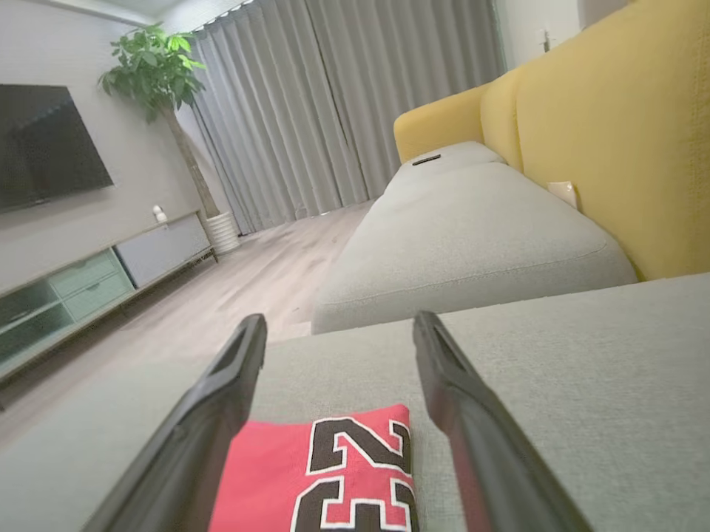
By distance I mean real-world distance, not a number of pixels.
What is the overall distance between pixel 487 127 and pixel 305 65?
2.117m

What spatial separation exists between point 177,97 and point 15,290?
209.8 cm

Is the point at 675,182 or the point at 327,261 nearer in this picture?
the point at 675,182

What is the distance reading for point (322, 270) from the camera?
80.90 inches

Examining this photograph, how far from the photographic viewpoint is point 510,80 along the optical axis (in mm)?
1563

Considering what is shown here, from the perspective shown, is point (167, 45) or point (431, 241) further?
point (167, 45)

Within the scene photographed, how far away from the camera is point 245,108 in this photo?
12.554ft

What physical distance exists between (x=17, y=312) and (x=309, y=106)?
2979mm

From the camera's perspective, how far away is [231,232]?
357.0cm

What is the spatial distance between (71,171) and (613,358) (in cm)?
302.8

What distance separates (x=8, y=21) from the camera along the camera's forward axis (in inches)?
86.57

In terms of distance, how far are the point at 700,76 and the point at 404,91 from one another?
133.09 inches

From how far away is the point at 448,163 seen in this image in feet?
5.821

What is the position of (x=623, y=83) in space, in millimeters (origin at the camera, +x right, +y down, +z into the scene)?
(399, -271, 568)

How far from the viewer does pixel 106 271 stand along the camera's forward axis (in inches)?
84.78

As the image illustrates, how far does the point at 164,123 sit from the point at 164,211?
0.906m

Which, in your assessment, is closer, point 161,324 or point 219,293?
point 161,324

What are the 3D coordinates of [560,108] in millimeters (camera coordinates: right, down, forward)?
(477, -364, 887)

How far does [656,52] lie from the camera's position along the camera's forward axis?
484 millimetres

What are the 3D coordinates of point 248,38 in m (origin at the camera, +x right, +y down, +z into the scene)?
(-1.033, -2.199, 3.588)

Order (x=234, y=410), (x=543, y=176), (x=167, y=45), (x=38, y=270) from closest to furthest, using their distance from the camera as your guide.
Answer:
(x=234, y=410), (x=543, y=176), (x=38, y=270), (x=167, y=45)

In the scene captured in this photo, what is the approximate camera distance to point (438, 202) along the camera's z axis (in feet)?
3.379

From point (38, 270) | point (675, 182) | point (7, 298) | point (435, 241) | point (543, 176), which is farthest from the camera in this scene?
point (38, 270)
